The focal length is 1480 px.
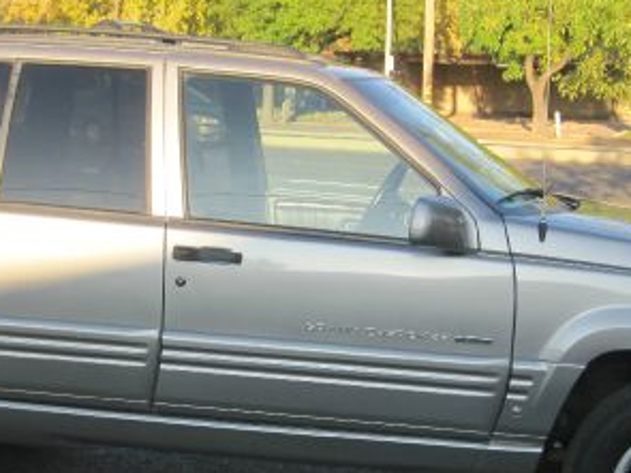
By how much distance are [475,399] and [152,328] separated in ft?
3.88

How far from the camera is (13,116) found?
5.62 m

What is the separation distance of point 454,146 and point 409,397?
1.11 meters

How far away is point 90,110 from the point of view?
18.3 ft

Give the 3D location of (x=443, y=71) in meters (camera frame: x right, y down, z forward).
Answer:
(6.22, -7.96, 73.05)

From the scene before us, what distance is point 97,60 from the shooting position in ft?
18.5

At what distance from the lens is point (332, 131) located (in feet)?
18.1

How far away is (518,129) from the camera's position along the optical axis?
192ft

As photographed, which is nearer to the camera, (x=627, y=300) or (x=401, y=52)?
(x=627, y=300)

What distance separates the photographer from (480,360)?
516 cm

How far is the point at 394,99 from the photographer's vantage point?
19.2ft

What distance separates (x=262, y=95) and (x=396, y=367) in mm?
1176

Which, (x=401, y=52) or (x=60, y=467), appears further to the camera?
(x=401, y=52)

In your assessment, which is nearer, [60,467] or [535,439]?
[535,439]

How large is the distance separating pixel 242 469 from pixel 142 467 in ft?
1.52

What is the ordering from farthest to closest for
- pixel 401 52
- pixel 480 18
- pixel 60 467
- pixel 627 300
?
pixel 401 52 → pixel 480 18 → pixel 60 467 → pixel 627 300

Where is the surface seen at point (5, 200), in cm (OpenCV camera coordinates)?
(-115, -13, 550)

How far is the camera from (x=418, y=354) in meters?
5.19

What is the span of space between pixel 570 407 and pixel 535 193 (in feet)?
3.11

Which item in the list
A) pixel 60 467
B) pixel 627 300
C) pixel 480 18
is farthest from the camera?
pixel 480 18

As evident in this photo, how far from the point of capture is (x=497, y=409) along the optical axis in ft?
17.0

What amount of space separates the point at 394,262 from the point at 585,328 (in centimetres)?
69

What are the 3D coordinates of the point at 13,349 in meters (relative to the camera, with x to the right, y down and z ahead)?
(-1.11, 0.42, 5.44)
